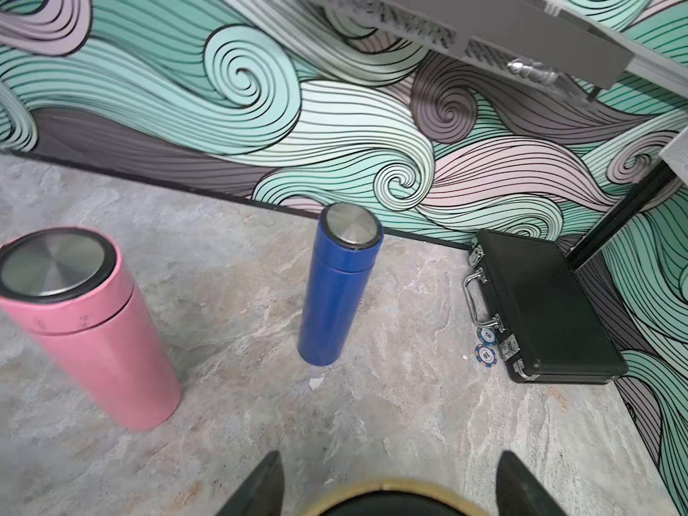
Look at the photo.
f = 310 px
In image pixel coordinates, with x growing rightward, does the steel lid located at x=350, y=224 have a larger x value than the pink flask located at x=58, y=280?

yes

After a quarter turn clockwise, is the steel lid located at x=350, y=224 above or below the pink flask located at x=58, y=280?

below

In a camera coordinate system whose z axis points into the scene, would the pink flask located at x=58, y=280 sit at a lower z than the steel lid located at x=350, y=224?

yes

